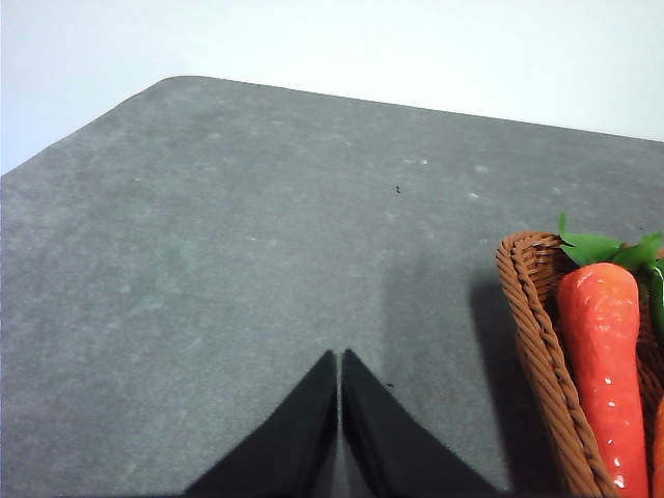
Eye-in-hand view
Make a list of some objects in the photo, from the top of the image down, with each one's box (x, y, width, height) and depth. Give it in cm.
red carrot: [556, 215, 106, 283]; 25.1 cm
brown wicker basket: [496, 231, 168, 266]; 29.5 cm

